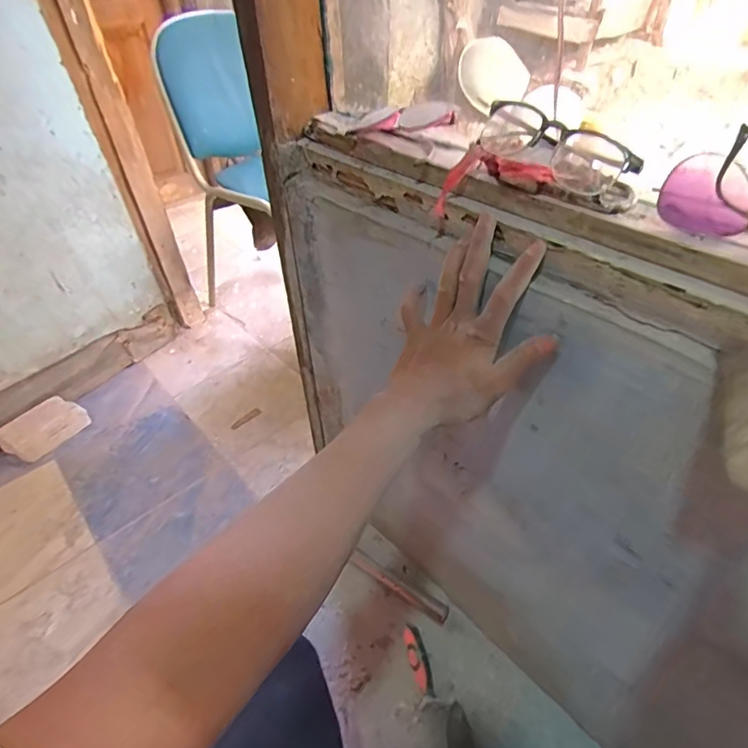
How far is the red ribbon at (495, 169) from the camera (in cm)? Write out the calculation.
Edges: (432, 212), (555, 173)
Physical size ≈ 10.9 cm
Size in the image = √((555 - 432)² + (212 - 173)²) = 129 px
Focal length ≈ 480 px
Depth = focal length × physical size / size in the image = 480 × 10.9 / 129 = 40.6 cm
